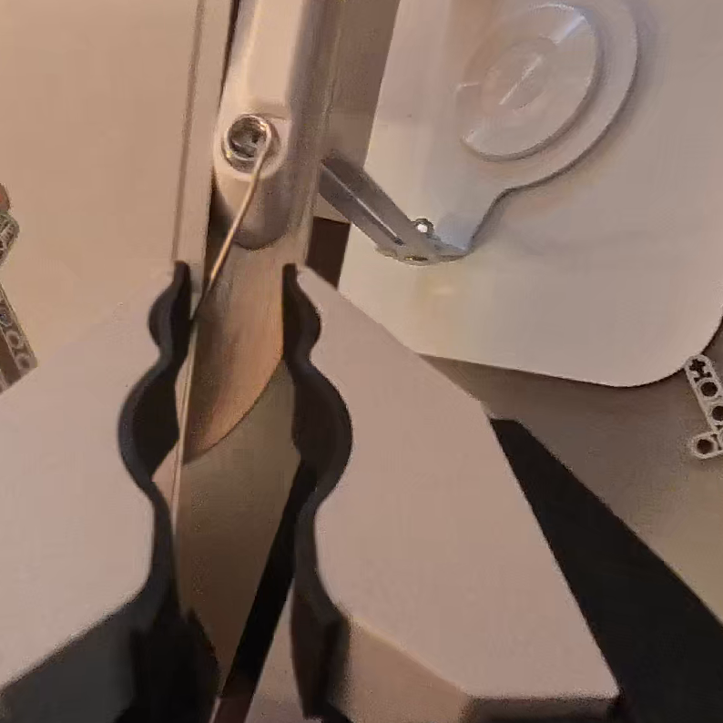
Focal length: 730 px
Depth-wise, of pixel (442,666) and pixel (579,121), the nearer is pixel (442,666).
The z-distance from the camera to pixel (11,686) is 5.9 cm.
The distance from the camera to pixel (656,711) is 6.7 cm.
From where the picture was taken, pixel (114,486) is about 8.0 cm away.
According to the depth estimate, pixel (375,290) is 35.1 cm from the camera.
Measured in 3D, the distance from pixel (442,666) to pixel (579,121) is 26.4 cm.
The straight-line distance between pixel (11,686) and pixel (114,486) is 2.5 cm.
